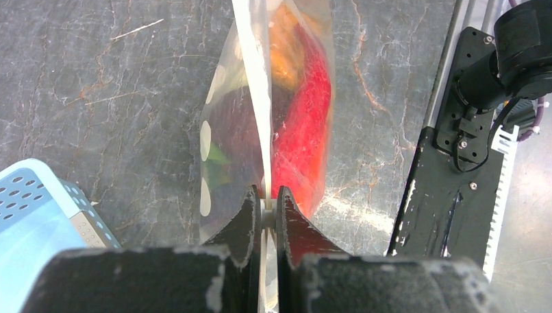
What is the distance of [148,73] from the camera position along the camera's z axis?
361mm

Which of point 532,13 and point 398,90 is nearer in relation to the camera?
point 532,13

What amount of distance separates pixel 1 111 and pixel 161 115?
0.570 feet

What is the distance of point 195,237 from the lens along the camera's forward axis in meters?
0.326

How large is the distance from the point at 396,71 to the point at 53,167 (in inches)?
17.31

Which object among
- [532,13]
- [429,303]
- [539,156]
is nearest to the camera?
[429,303]

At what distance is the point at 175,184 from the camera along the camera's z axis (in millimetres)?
336

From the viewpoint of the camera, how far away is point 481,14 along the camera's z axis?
0.449 meters

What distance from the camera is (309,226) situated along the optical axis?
9.4cm

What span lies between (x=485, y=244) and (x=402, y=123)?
0.588 feet

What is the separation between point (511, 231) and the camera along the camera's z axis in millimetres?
375

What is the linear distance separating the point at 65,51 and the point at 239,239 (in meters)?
0.393

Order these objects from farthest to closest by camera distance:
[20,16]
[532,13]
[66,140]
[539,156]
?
[539,156] → [20,16] → [66,140] → [532,13]

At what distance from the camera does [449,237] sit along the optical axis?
1.186 ft

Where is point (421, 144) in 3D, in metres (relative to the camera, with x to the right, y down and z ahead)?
(0.191, -0.016, 0.388)

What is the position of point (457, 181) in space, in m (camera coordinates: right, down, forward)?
(0.234, 0.032, 0.380)

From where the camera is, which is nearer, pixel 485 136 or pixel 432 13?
pixel 485 136

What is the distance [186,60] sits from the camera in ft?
1.217

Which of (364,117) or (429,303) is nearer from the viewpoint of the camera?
(429,303)

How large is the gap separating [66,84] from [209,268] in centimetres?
40.3

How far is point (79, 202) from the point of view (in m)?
0.285

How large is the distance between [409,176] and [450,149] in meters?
0.065

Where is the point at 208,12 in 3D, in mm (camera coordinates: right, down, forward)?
(-89, -191, 390)
